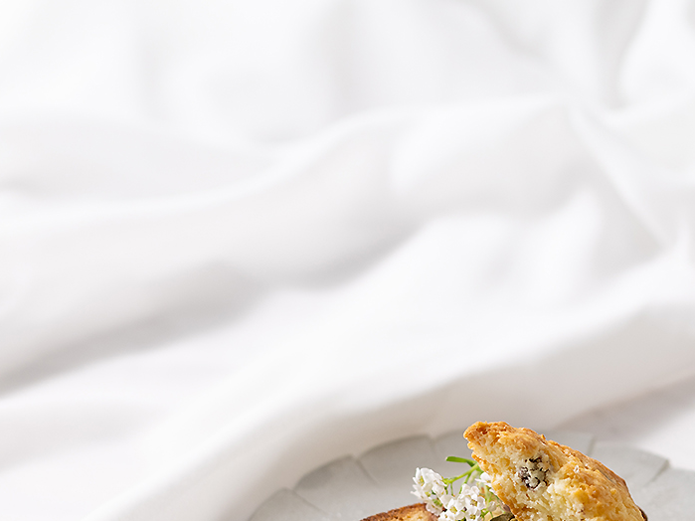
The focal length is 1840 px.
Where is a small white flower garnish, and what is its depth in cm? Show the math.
Location: (458, 500)
Edges: (416, 472), (493, 517)
Span in pixels = √((493 - 416)² + (517 - 472)²) = 89 px
Physical span ≈ 2.6 cm
Depth = focal length · physical span / span in pixels = 1840 · 2.6 / 89 = 53.8 cm
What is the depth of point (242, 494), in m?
0.584
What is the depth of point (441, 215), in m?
0.741
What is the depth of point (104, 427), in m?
0.620
